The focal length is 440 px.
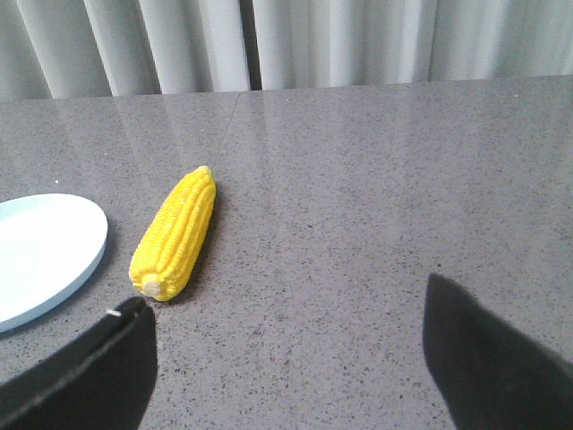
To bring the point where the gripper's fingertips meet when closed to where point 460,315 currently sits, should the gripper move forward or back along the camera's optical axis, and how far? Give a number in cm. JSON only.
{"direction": "back", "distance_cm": 2.1}

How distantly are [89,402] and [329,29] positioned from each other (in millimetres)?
690

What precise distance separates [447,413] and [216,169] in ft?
1.206

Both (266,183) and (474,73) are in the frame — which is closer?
(266,183)

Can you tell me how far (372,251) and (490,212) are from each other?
13.2cm

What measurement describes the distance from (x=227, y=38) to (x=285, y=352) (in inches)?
20.97

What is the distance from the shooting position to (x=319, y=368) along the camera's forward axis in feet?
1.037

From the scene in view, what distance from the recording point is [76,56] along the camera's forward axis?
752mm

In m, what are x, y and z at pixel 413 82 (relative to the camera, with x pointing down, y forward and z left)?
(-0.197, 0.716, -0.209)

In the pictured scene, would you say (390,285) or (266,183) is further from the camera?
(266,183)

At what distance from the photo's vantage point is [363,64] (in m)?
0.736

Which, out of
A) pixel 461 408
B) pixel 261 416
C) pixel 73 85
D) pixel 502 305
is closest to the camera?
pixel 461 408

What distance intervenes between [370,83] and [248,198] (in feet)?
1.247

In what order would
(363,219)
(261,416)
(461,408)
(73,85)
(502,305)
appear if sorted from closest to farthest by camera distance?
1. (461,408)
2. (261,416)
3. (502,305)
4. (363,219)
5. (73,85)

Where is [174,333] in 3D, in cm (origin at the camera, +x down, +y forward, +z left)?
(10.2, 35.0, 8.7)

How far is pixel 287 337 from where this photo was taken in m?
0.339

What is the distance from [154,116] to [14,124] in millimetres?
221

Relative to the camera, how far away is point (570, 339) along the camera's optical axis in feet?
1.051

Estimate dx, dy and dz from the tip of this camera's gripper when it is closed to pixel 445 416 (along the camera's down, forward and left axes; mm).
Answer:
(103, 167, -100)

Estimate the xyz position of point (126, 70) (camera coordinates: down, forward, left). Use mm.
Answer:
(-228, 753, 266)

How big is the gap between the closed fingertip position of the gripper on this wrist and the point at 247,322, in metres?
0.247

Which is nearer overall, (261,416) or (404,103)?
(261,416)

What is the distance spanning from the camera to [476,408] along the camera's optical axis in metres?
0.090

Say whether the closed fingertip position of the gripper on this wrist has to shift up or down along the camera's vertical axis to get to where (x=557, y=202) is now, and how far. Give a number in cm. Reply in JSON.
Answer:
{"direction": "up", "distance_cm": 3.4}

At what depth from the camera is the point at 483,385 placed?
0.286ft

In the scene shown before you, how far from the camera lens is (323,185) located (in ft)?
1.641

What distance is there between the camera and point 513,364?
7.7cm
